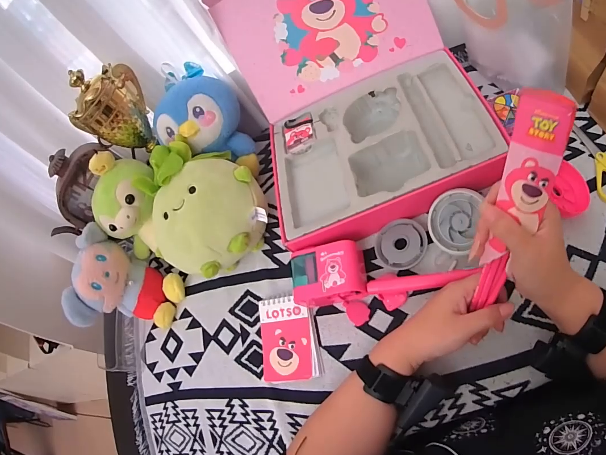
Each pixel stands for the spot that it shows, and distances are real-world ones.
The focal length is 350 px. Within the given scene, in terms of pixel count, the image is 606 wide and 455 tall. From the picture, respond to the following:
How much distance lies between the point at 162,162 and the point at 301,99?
250 mm

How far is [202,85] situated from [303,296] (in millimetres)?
365

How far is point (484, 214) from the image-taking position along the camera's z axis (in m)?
0.263

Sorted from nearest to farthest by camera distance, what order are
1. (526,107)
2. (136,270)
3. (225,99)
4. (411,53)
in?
(526,107) → (411,53) → (225,99) → (136,270)

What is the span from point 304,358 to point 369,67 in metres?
0.446

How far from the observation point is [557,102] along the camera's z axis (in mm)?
188

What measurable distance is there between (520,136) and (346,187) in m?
0.266

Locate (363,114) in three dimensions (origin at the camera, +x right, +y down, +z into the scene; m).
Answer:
(0.093, -0.184, 0.539)

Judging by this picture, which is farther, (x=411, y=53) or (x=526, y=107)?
(x=411, y=53)

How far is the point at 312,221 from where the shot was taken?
1.544 feet

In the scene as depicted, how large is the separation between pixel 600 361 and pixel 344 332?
31.3 centimetres

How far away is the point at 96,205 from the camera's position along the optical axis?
1.771 ft

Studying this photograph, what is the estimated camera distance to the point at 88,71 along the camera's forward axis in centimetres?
49.2

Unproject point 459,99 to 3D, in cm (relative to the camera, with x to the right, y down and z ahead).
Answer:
(21.3, -18.1, 43.0)

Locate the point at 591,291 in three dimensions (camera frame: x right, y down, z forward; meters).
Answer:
(0.258, 0.064, 0.234)

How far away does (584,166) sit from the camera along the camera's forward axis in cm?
34.8

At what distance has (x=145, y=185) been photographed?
0.530 m

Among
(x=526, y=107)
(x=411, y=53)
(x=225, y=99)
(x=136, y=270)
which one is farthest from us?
(x=136, y=270)

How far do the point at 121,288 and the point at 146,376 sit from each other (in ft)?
0.599

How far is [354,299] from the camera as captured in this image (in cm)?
45.1

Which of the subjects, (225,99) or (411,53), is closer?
(411,53)

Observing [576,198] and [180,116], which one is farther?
[180,116]

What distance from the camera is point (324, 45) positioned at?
19.60 inches
